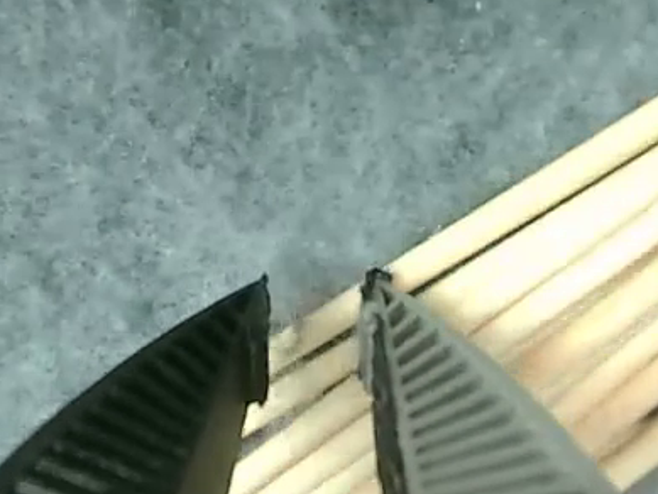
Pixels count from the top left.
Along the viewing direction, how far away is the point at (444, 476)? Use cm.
About 8.4 centimeters
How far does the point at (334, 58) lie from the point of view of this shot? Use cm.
About 11.3 centimeters
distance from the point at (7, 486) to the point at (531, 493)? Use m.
About 0.055 meters
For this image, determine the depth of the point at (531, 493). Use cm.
About 8.0 centimeters
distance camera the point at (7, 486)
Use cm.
About 8.4 centimeters
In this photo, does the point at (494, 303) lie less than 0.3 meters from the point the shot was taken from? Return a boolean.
True
